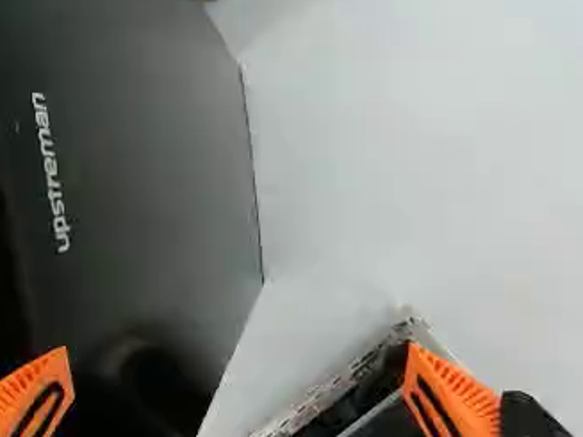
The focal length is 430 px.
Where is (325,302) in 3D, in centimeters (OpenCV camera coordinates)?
(7.2, 18.5, 93.5)

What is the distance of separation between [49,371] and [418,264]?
0.852 metres

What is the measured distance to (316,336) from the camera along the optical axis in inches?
37.02

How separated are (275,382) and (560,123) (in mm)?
778

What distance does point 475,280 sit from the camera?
3.030 ft

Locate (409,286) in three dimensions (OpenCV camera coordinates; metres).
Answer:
(0.245, 0.146, 0.928)

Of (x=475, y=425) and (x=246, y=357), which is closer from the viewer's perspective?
(x=475, y=425)

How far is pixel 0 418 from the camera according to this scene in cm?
11.7

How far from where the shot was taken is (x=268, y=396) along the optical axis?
3.134 ft

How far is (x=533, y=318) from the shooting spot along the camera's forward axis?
926 mm

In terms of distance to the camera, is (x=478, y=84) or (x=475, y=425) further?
(x=478, y=84)

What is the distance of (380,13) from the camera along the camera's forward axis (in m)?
0.903

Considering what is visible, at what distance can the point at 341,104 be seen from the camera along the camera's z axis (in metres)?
0.913

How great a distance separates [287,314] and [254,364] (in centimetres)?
14.4

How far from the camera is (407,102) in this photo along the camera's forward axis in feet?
2.989

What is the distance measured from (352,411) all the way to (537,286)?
453 millimetres

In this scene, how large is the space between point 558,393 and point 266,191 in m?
0.745

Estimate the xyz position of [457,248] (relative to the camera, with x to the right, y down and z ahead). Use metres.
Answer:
(0.335, 0.067, 0.921)

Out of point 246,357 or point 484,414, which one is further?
point 246,357

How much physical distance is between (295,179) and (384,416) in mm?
493

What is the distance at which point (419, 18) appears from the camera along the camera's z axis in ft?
2.958
